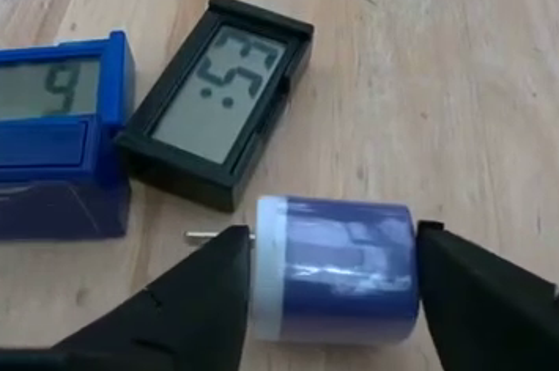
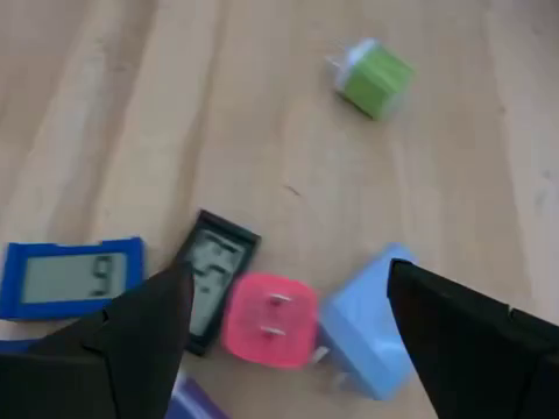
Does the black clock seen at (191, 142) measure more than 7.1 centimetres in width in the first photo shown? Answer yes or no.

No

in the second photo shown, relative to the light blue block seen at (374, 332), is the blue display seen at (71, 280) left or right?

Left

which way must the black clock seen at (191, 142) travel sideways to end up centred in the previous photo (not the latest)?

Right

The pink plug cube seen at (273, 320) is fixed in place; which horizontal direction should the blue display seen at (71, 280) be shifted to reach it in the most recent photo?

Right

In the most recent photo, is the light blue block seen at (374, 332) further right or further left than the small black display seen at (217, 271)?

Right

